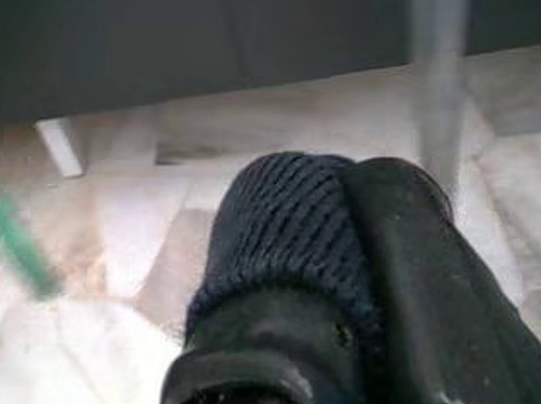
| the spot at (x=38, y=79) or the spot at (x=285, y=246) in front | the spot at (x=285, y=246) |
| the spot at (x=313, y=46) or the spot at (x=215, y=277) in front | the spot at (x=215, y=277) |
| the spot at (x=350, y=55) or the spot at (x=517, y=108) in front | the spot at (x=350, y=55) |
